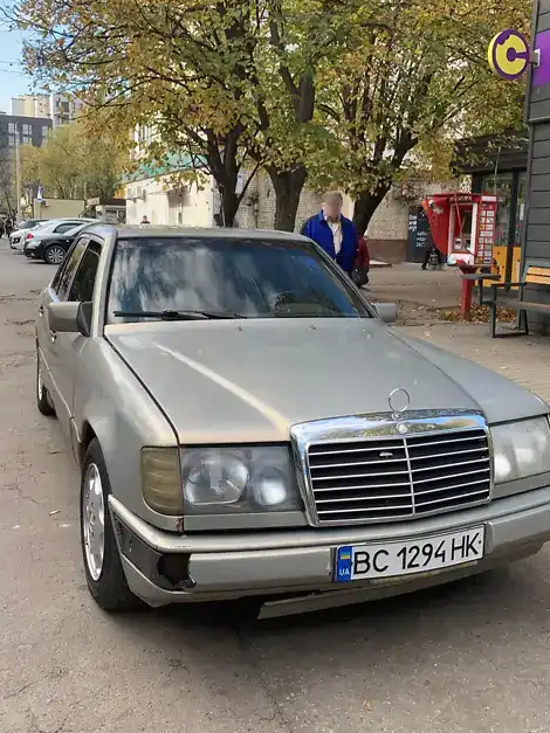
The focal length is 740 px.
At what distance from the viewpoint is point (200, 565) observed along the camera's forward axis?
2.47 meters

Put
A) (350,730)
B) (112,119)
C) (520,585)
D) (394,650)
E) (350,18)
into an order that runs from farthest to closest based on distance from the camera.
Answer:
(112,119) > (350,18) > (520,585) > (394,650) > (350,730)

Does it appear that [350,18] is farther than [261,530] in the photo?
Yes

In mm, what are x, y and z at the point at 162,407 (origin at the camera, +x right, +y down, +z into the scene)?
(-416, 150, 2707)

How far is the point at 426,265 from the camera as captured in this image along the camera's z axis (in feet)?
93.7

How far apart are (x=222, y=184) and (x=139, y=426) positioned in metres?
12.5

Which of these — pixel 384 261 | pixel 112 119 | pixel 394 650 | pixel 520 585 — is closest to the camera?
pixel 394 650

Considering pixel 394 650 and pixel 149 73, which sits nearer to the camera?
pixel 394 650

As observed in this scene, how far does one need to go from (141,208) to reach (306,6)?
36.8 metres

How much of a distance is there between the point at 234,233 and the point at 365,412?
2.03 metres

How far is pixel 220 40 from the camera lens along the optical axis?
11.3 m

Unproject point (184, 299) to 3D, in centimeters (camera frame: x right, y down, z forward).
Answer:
(-48, -35, 387)

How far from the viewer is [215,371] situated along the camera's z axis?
3032mm

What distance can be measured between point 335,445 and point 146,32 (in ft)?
29.6

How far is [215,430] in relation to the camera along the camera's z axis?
102 inches

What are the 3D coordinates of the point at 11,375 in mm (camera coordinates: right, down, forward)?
(-2894, 102, 8001)

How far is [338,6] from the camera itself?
9.86 meters

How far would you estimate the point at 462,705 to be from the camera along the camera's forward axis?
2637 millimetres

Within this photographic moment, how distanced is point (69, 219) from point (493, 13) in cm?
2262

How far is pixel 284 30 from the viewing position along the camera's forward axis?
10702 mm

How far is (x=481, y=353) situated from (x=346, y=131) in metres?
6.80

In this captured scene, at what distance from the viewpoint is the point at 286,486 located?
259 centimetres

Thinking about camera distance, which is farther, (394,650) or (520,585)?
(520,585)
